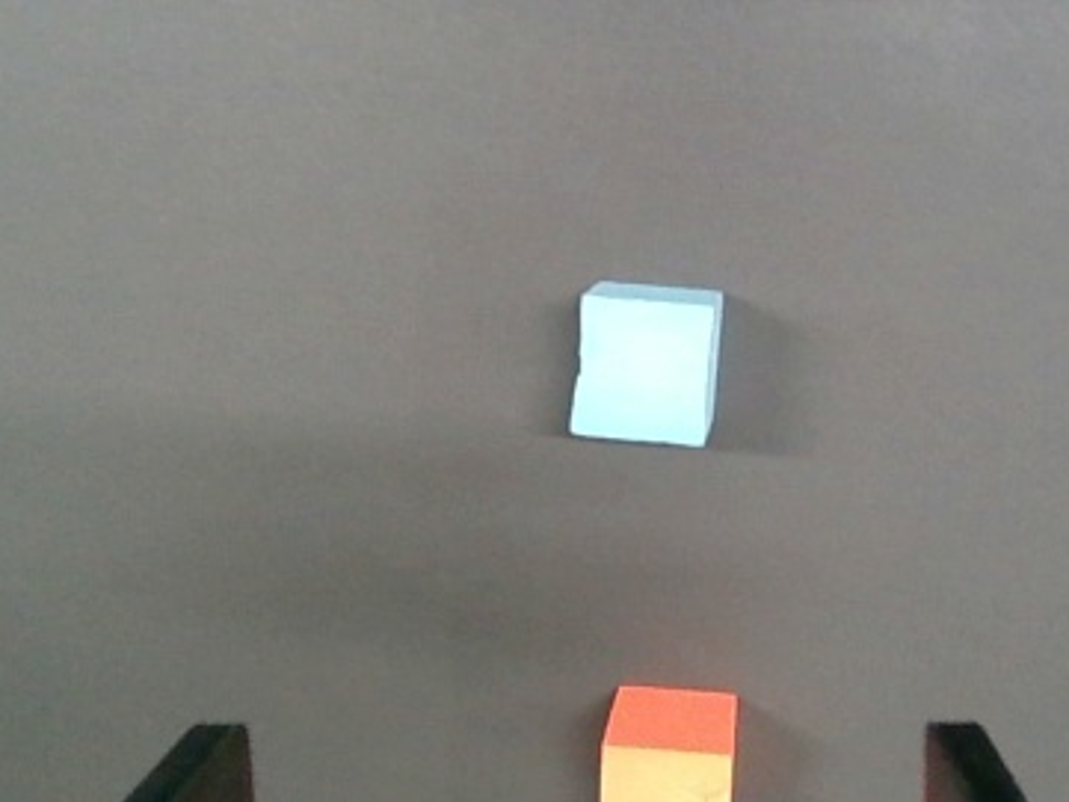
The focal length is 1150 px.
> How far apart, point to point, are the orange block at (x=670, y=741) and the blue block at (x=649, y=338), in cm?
19.3 centimeters
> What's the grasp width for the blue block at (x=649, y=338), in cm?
5.7 centimeters
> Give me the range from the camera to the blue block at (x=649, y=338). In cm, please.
48.7 centimeters
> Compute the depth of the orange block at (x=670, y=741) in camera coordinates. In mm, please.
533 millimeters
